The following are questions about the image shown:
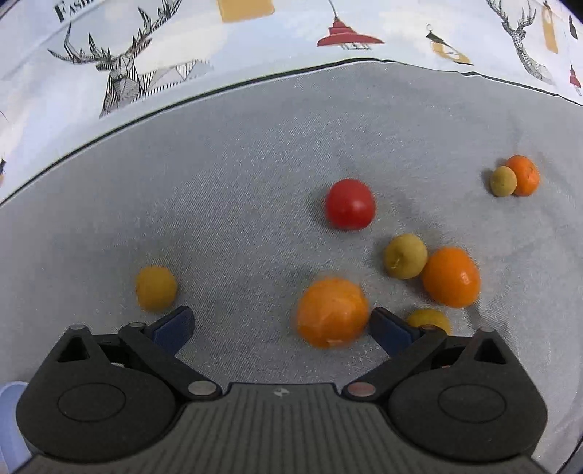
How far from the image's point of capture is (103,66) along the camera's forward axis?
21.8cm

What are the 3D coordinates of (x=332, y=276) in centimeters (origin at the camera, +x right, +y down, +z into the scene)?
(2.9, 1.9, 15.7)

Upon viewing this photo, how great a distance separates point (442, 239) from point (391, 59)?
191mm

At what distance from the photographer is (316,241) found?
16.4cm

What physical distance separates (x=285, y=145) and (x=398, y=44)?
0.672 feet

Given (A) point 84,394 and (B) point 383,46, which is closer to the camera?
(A) point 84,394

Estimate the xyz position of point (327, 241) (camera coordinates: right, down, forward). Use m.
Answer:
(0.026, -0.001, 0.164)

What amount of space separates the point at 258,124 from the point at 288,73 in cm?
6.8

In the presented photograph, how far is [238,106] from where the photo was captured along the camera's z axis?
7.78 inches

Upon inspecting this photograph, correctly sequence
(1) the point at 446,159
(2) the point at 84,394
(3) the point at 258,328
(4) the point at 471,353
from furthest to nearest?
(1) the point at 446,159 > (3) the point at 258,328 > (4) the point at 471,353 > (2) the point at 84,394

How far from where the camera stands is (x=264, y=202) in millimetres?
173

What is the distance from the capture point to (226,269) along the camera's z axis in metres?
0.16

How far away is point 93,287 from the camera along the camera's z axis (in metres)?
0.16

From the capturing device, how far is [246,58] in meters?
0.22

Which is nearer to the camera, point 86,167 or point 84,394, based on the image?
point 84,394

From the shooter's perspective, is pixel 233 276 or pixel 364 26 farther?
pixel 364 26

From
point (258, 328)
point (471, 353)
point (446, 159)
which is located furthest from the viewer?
point (446, 159)

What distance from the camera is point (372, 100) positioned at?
7.69 inches

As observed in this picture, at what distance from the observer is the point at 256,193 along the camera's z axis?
17.5 centimetres

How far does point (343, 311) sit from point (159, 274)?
107 millimetres

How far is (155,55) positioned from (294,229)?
25.6 cm

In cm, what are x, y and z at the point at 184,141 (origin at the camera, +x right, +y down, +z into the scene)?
(-7.8, -7.9, 19.0)
